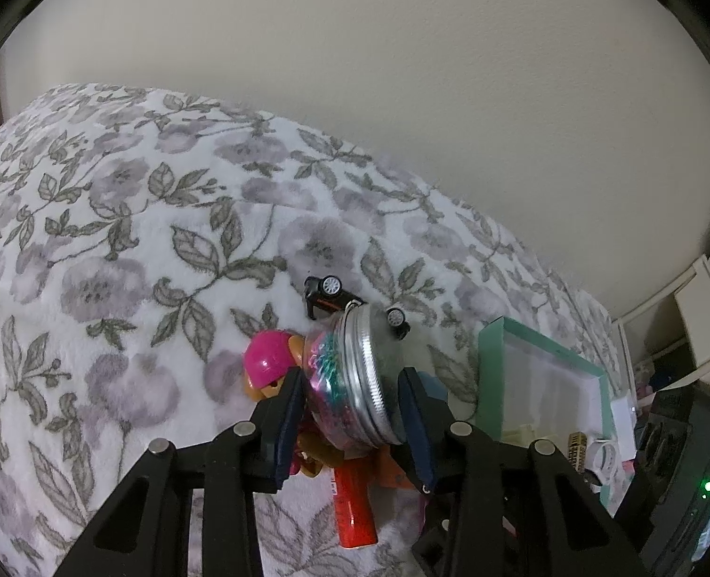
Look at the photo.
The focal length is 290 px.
**Question:** Give me the range from the camera to the spot at (366, 109).
(1) 12.2 inches
(2) 20.3 inches
**Answer:** 1

**Question:** please estimate depth for the bed at pixel (115, 241)
(1) 6.3 inches
(2) 10.5 inches
(3) 17.6 inches
**Answer:** 1

**Question:** Which is at less depth: the spot at (209, 199) or the jar at pixel (350, 378)?
(1) the spot at (209, 199)
(2) the jar at pixel (350, 378)
**Answer:** 2

**Question:** From the camera, how far is the spot at (496, 285)?
(1) 7.2 inches
(2) 4.5 inches
(3) 18.4 inches
(4) 11.5 inches
**Answer:** 4

**Question:** How much distance separates the camera from the spot at (123, 191)?
(1) 11.4 inches
(2) 18.0 inches
(3) 28.5 inches
(4) 7.2 inches
**Answer:** 4

**Question:** Which one is less deep in the scene, the spot at (205, 272) or the spot at (192, 184)?
(1) the spot at (205, 272)
(2) the spot at (192, 184)
**Answer:** 1

